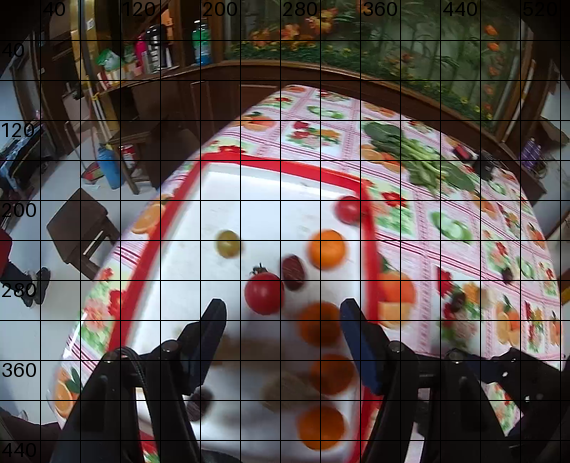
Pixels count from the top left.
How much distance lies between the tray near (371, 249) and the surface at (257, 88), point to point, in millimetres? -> 1236 millimeters
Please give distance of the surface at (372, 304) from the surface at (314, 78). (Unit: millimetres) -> 1179 millimeters
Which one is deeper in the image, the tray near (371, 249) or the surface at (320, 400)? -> the tray near (371, 249)
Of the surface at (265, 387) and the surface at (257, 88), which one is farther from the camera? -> the surface at (257, 88)
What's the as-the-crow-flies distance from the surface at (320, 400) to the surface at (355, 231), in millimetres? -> 171 millimeters
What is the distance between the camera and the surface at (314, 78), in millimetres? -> 895 millimeters
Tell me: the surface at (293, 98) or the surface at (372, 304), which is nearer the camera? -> the surface at (372, 304)
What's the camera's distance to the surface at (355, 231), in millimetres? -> 229 millimeters
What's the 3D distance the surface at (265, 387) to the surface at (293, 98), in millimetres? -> 545 millimeters
